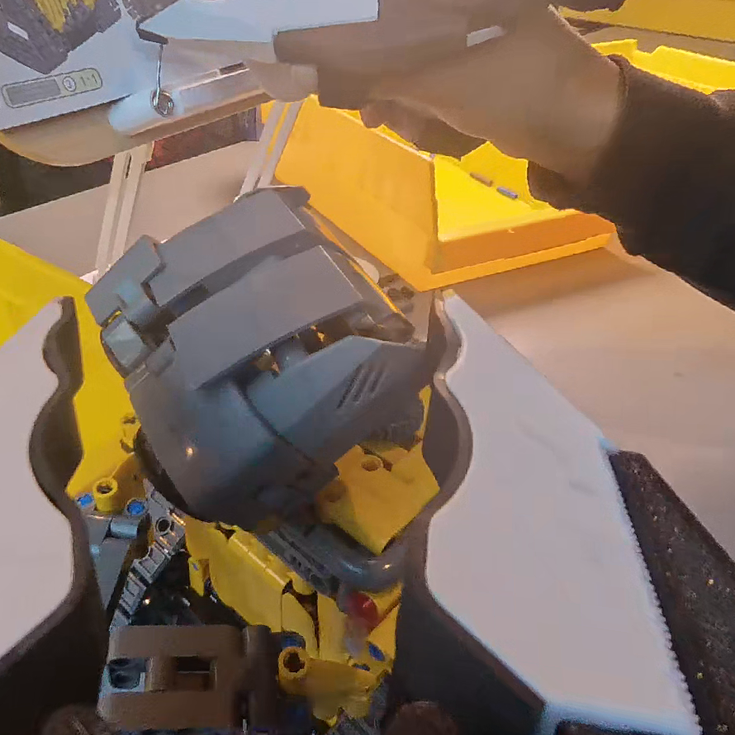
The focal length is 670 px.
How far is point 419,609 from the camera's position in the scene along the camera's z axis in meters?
0.075

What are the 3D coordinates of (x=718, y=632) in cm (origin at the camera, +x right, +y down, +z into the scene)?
(3.5, 2.7, 7.5)

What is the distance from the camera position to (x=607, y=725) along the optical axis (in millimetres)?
65

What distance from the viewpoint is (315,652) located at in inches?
7.03

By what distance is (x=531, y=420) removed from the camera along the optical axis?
0.103 m

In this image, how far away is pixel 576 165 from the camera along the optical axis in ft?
1.066

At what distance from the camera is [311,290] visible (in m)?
0.143

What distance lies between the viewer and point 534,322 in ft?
1.591

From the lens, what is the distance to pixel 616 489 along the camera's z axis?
0.302 feet

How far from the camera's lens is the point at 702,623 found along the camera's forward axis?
0.076 metres
